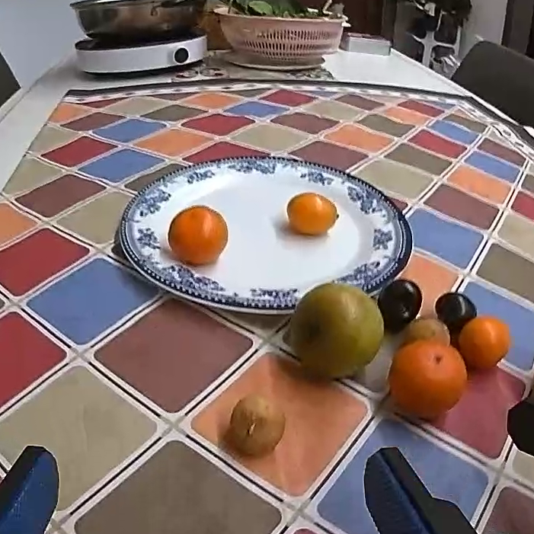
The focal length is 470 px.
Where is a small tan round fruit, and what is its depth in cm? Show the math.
Position in the image: (256, 422)
Edges: (242, 453), (269, 400)
Apparent size = √((269 − 242)² + (453 − 400)²) = 59 px
Physical size ≈ 2.7 cm
Distance = focal length × physical size ÷ apparent size = 470 × 2.7 ÷ 59 = 21.5 cm
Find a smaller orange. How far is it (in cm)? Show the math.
Position in the image: (197, 236)
Edges: (167, 235), (228, 235)
Apparent size = 228 − 167 = 61 px
Physical size ≈ 4.0 cm
Distance = focal length × physical size ÷ apparent size = 470 × 4.0 ÷ 61 = 30.8 cm
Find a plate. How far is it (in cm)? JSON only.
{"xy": [264, 270], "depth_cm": 31.1}
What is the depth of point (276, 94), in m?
0.625
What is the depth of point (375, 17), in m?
1.911
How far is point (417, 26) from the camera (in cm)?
171.6
